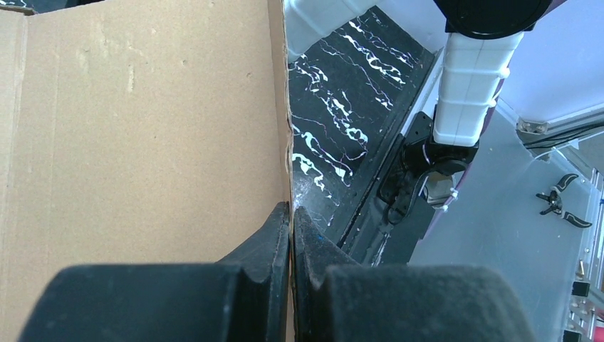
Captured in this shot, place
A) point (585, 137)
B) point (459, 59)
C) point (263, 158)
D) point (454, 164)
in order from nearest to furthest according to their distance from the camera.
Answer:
point (263, 158) < point (459, 59) < point (454, 164) < point (585, 137)

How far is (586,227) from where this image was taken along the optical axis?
2.285ft

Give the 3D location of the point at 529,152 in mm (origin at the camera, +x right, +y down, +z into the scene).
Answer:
(527, -49, 687)

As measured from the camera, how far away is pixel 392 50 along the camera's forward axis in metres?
0.605

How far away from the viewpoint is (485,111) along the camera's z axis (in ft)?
1.145

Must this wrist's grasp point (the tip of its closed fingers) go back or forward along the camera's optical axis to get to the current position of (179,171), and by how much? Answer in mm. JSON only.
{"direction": "forward", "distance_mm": 56}

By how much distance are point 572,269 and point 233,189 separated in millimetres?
814

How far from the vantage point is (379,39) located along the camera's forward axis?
599 millimetres

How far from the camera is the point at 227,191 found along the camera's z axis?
0.187 m

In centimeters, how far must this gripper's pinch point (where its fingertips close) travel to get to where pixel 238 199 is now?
4.6

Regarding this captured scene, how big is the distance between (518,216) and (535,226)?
0.053m

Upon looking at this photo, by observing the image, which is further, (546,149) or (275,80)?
(546,149)

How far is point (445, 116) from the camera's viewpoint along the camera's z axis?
0.373 meters

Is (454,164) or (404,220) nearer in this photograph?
(454,164)

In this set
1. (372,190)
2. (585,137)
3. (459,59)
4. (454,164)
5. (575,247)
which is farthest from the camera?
(575,247)

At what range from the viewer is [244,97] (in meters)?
0.201

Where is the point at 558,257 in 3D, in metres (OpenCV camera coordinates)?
(0.559, 0.178, 0.649)

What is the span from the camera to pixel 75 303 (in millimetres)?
31

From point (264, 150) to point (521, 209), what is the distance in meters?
0.676

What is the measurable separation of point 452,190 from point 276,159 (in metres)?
0.501

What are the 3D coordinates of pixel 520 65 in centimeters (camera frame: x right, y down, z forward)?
(45.0, -21.8, 61.1)

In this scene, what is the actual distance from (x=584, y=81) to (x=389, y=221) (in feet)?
1.547

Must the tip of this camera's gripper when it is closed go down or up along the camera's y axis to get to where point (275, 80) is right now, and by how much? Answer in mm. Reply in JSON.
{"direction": "up", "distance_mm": 76}

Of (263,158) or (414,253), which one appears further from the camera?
(414,253)

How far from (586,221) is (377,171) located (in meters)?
0.559

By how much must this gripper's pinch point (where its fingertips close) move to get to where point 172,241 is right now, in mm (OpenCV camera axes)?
(-77, 25, 47)

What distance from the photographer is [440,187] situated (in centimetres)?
57.0
